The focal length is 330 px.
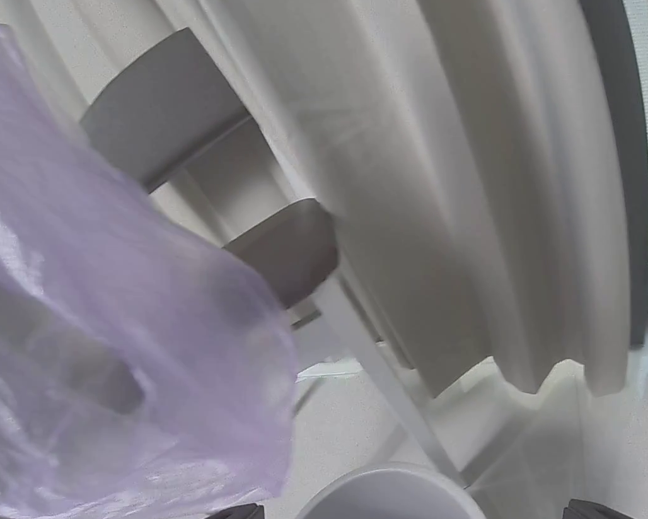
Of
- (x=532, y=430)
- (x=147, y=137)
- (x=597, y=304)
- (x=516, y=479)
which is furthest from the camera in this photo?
(x=147, y=137)

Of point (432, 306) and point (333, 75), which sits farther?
point (432, 306)

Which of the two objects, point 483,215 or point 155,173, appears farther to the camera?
point 155,173

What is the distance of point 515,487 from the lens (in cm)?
35.0

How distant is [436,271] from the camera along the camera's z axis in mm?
495

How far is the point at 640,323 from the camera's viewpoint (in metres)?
0.396

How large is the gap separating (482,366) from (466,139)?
482 millimetres

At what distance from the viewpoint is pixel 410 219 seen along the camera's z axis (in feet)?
1.537

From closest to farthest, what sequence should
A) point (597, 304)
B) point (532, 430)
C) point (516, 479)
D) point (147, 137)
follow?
point (597, 304)
point (516, 479)
point (532, 430)
point (147, 137)

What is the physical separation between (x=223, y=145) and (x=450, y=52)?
18.20 inches

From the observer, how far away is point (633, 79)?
26.9 centimetres

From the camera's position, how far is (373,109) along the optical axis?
1.380ft

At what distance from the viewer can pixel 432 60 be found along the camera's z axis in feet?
0.952

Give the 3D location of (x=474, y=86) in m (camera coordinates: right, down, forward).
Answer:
(0.139, -0.184, 0.302)

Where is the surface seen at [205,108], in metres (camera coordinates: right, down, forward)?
(-0.196, -0.247, 0.532)

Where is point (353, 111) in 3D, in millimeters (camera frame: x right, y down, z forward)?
(31, -189, 418)

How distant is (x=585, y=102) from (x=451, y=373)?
0.489 meters

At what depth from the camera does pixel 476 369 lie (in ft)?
1.956

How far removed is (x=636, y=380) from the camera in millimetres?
362

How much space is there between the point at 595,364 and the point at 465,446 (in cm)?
26.5

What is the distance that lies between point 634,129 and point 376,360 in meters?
0.432

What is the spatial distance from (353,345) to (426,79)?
273mm

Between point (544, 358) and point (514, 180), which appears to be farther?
point (544, 358)
